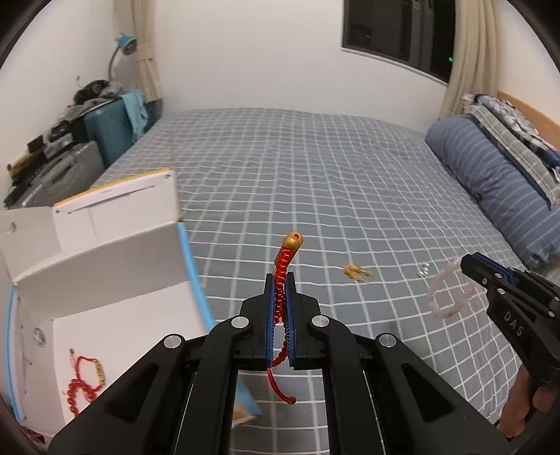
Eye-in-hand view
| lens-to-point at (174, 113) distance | 97.0 centimetres |
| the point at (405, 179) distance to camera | 65.3 centimetres |
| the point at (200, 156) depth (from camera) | 67.5 centimetres |
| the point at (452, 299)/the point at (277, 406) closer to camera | the point at (277, 406) |
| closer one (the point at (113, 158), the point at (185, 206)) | the point at (185, 206) |
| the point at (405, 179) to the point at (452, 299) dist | 49.3 centimetres |
